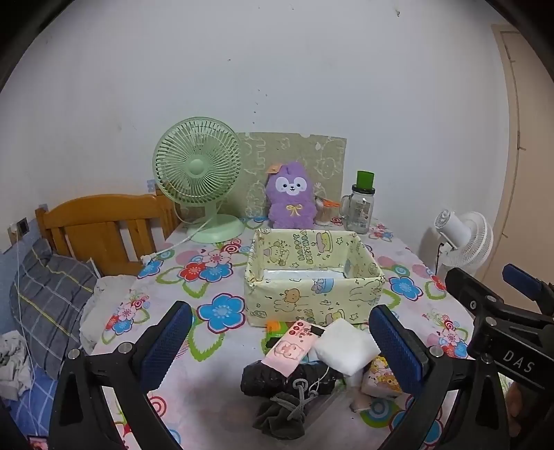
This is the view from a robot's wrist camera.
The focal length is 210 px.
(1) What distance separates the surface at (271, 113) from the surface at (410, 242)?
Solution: 0.766 m.
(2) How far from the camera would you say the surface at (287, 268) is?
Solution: 0.425 m.
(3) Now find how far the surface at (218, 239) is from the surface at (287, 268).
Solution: 0.230 m.
